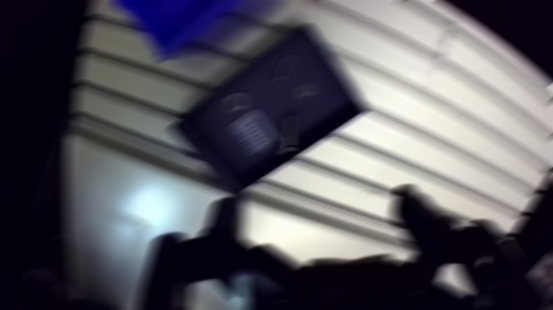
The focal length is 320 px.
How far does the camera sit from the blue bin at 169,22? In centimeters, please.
36.2 centimeters
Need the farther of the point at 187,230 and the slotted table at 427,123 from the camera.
the point at 187,230
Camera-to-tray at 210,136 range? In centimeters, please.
41.5 centimeters
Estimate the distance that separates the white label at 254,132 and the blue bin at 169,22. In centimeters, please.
18.2 centimeters
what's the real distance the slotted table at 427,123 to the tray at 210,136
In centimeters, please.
29.5 centimeters
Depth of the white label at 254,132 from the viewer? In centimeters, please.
40.8 centimeters
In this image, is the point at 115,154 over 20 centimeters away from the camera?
yep
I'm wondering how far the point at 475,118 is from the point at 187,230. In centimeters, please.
47.0 centimeters
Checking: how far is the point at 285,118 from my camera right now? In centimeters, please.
39.8 centimeters
